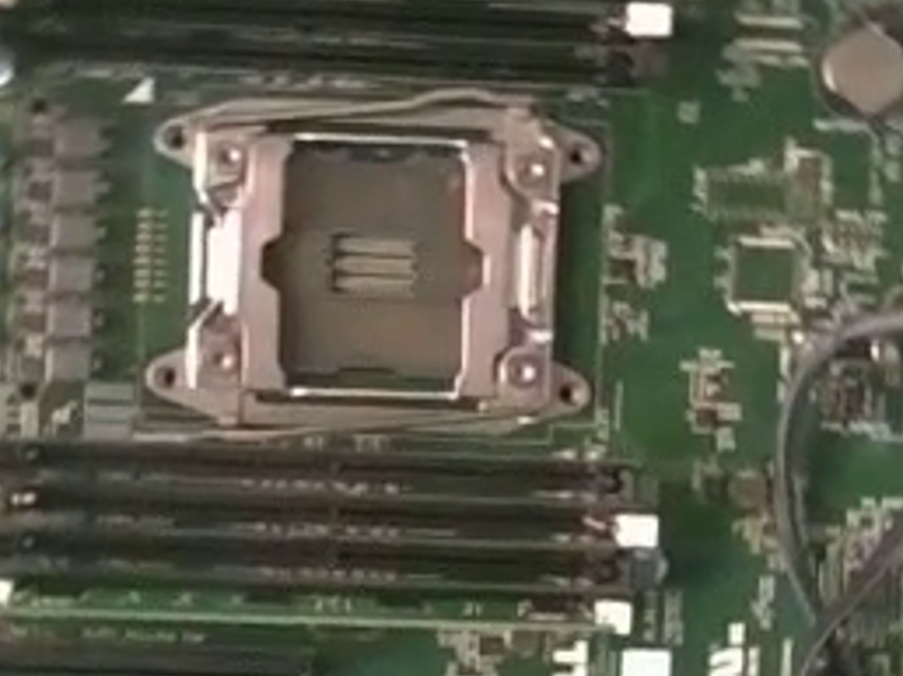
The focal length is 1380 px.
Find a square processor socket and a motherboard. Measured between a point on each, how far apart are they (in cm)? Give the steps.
Square processor socket: pixel (379, 239), depth ≈ 32.4 cm
Motherboard: pixel (302, 274), depth ≈ 32.2 cm
Offset across the image ≈ 2.0 cm
Depth offset = 32.4 - 32.2 = 0.2 cm
Total distance = sqrt(offset across the image^2 + depth offset^2) = sqrt(2.0^2 + 0.2^2) = 2.0 cm
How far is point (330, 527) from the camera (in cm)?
32.4
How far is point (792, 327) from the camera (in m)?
0.33
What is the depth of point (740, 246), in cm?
32.8
